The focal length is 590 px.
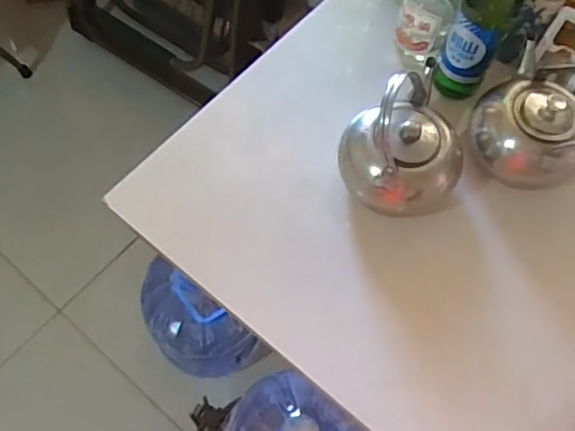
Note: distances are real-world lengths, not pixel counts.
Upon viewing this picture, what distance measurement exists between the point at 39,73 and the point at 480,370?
1.47 m

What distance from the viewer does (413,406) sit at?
2.129ft

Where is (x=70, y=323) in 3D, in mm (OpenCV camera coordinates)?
(-525, 261, 1435)

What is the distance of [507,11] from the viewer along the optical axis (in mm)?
672

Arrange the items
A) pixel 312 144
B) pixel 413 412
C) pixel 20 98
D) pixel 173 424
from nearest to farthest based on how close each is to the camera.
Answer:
pixel 413 412, pixel 312 144, pixel 173 424, pixel 20 98

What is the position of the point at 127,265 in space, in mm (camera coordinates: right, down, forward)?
(-392, 123, 1448)

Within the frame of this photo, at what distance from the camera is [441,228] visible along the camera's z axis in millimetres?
710

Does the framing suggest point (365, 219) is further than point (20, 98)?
No

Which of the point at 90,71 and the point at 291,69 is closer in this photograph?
the point at 291,69

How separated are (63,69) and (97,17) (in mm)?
189

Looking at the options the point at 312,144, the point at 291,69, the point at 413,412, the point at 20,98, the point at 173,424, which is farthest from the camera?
the point at 20,98

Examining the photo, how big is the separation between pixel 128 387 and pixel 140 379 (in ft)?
0.25

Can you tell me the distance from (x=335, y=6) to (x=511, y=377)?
591 mm

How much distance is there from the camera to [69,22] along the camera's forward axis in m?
1.68

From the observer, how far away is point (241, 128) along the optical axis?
866mm

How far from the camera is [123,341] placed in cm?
142.6

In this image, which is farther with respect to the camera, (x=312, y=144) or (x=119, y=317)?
(x=119, y=317)

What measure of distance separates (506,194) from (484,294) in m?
0.13

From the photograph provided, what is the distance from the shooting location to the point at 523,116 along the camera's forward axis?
2.270 ft

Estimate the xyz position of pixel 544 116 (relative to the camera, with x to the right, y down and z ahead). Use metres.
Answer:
(0.298, -0.115, 0.687)

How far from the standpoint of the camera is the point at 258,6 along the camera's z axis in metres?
1.33

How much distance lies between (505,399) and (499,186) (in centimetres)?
25.3

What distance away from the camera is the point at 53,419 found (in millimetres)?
1476
